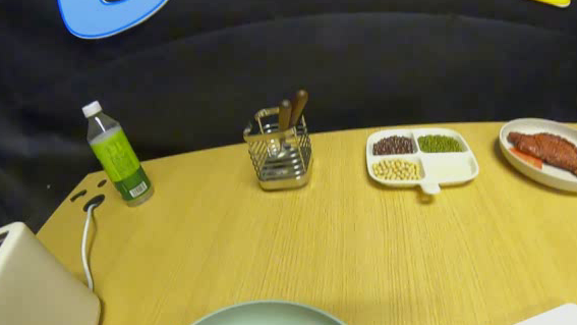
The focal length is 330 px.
Determine the distance from the surface at <314, 78> to the utensil caddy @ <279, 149>.
25.4 cm
What distance is the surface at <489, 267> from the camera at?
28.5 cm
Give a pixel on the divided dish, and its distance along the optical axis in centimeters.
<422, 157>, 47.2 cm
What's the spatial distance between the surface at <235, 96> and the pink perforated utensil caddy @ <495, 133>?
No pink perforated utensil caddy in view, so I can't say.
Find a bottle and give the pixel.
<118, 154>
